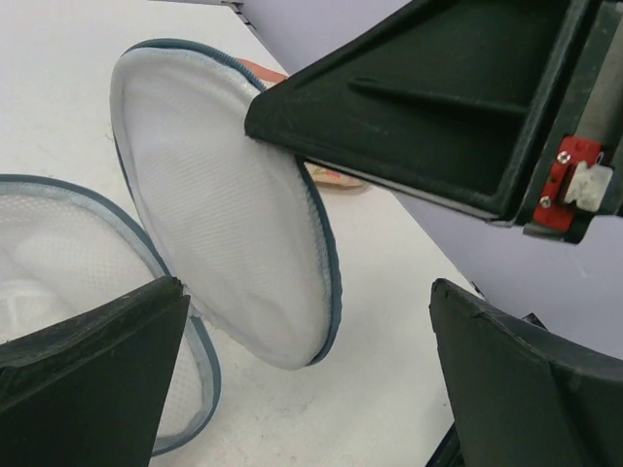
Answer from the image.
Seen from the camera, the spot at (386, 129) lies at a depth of 112 mm.
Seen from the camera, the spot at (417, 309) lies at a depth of 520 mm.
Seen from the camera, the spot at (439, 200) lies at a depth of 105 mm.
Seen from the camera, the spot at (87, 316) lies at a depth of 104 mm.
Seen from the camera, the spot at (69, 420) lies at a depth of 82 mm.
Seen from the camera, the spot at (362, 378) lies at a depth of 425 mm.
